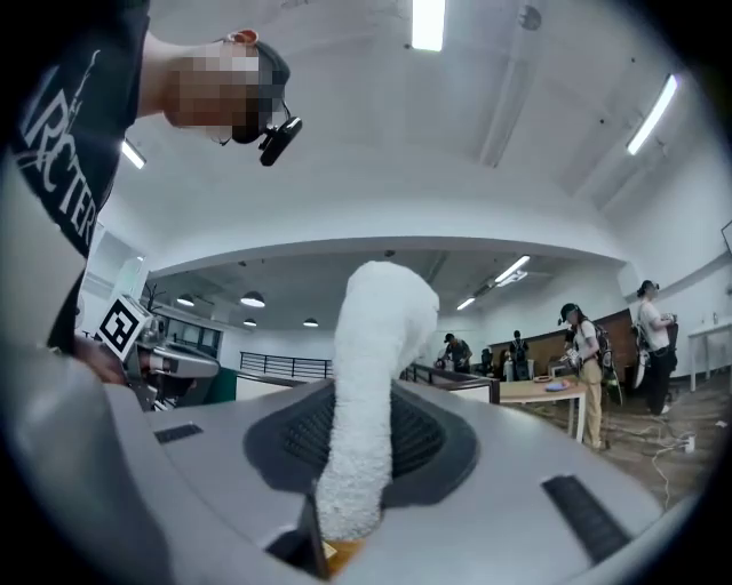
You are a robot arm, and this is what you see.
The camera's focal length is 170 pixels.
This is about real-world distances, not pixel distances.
The straight-line distance between pixel (293, 327) and pixel (495, 286) is 6.85m.
The range from the camera to pixel (293, 327) is 6.37m.
Relative to the camera, pixel (459, 288) sits at a depth of 5.46m.
Along the camera's viewing axis, pixel (349, 257) is 4.10m out.
The camera depth at pixel (480, 272) is 4.45m.
Looking through the camera, pixel (221, 315) is about 4.77m away.
The Euclidean distance from pixel (221, 315) to pixel (480, 272) measures 8.30m.
Between pixel (495, 286) and pixel (270, 217), the one more in the foreground is pixel (270, 217).
